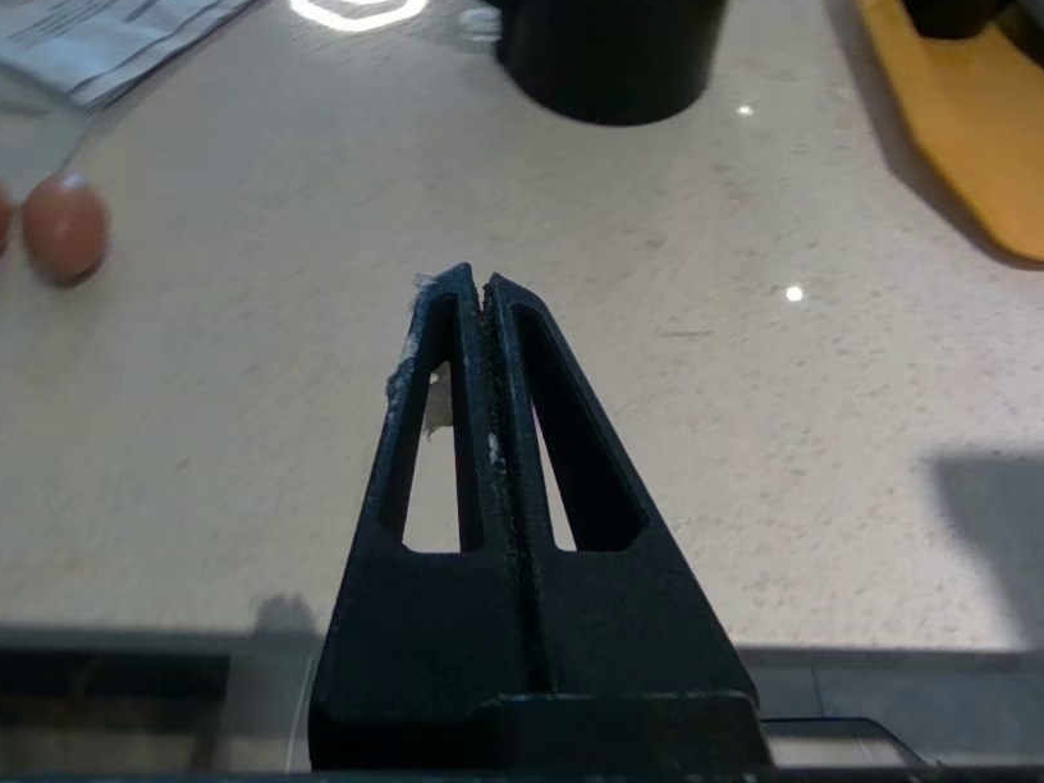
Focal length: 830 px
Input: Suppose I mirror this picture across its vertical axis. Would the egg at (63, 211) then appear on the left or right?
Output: right
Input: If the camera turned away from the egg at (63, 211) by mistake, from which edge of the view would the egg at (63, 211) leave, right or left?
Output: left
